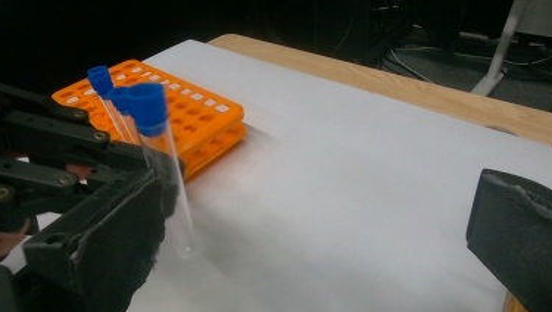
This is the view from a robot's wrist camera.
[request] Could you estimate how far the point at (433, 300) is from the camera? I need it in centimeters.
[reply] That's 21.4 cm.
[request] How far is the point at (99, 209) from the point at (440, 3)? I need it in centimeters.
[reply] Somewhere around 186.4 cm.
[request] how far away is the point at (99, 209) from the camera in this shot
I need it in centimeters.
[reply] The camera is 6.6 cm from the point at (99, 209).
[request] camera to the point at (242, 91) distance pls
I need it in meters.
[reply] About 0.459 m from the camera.
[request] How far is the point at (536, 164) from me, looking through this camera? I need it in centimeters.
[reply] The point at (536, 164) sits about 29.4 cm away.
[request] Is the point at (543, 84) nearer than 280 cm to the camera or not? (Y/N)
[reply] Y
